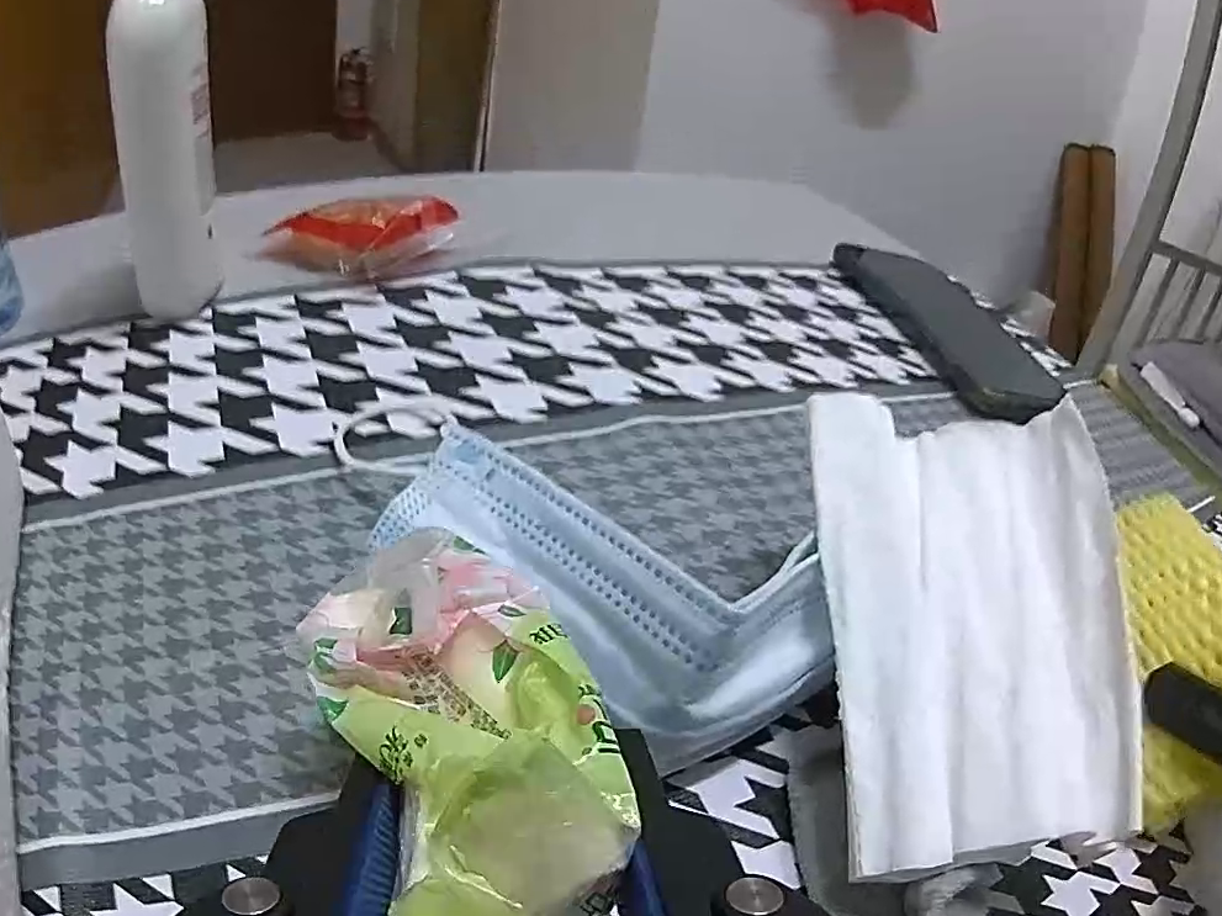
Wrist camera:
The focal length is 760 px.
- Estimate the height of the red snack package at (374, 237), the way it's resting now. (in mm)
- 25 millimeters
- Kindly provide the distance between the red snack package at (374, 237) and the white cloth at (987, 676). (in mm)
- 282 millimeters
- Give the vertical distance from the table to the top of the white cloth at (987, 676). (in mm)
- 60 millimeters
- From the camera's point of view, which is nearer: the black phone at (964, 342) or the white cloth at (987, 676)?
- the white cloth
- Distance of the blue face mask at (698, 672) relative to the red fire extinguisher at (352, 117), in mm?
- 3650 millimeters
